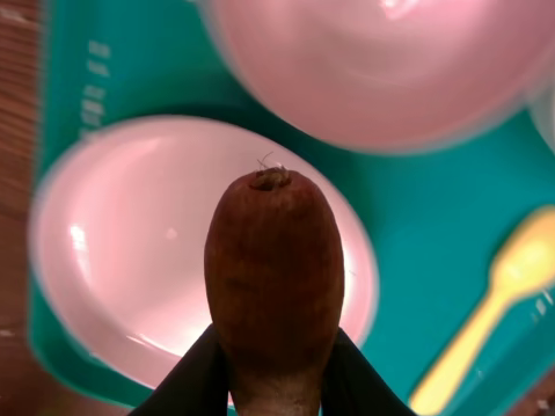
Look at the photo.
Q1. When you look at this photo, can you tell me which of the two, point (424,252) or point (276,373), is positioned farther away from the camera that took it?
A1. point (424,252)

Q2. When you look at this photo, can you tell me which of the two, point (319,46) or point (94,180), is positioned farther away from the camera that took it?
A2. point (94,180)

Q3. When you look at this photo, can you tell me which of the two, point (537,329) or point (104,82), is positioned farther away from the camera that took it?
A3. point (537,329)

